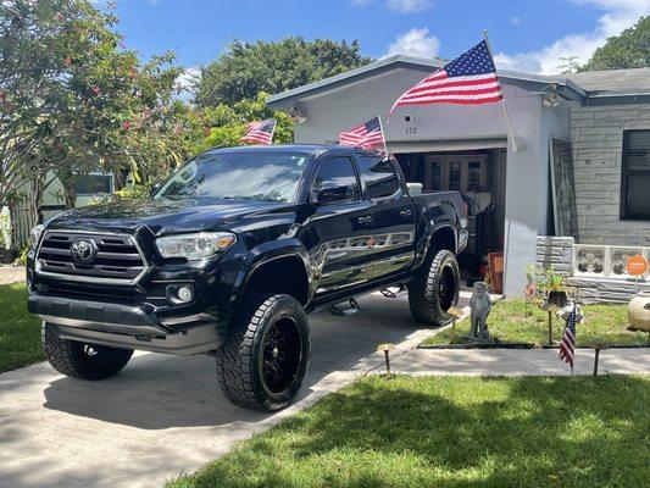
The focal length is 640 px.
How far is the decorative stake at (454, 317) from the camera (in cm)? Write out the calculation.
Edge pixels: (450, 307), (454, 336)
Real span ≈ 31.2 cm
Apparent span = √((454 − 450)² + (336 − 307)²) = 29 px
Depth = focal length × real span ÷ apparent span = 640 × 31.2 ÷ 29 = 688.6 cm
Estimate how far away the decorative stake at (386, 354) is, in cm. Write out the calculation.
Edge pixels: (390, 343), (386, 377)
Real span ≈ 31.7 cm
Apparent span = √((390 − 386)² + (377 − 343)²) = 34 px
Depth = focal length × real span ÷ apparent span = 640 × 31.7 ÷ 34 = 596.7 cm
